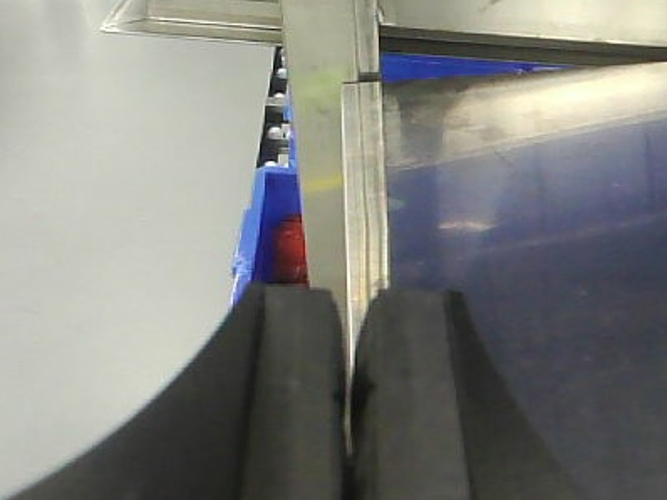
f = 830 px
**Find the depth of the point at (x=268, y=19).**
57.0 cm.

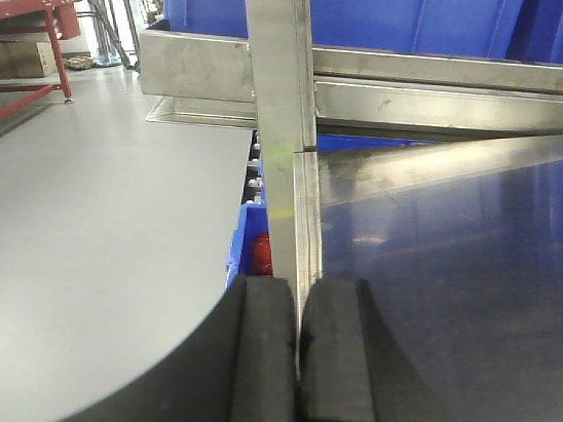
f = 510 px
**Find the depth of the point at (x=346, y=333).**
9.2 cm.

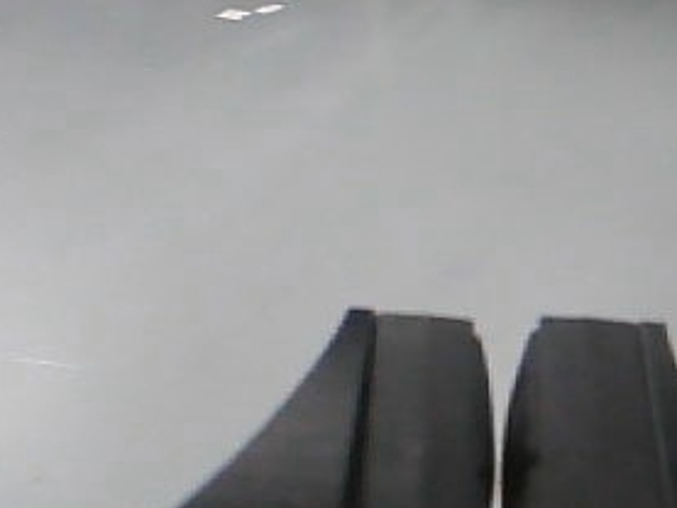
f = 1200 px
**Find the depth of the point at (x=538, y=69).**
230.5 cm.

